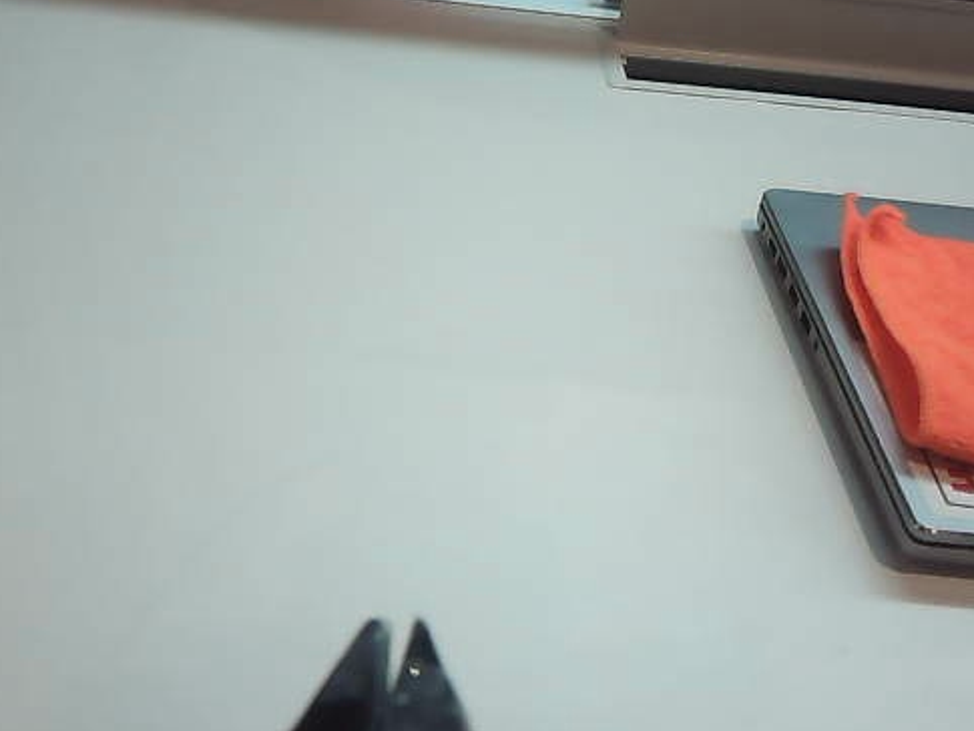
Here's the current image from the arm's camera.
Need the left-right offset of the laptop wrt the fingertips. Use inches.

Right: 6.0 inches.

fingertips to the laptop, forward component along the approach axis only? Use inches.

6.0 inches.

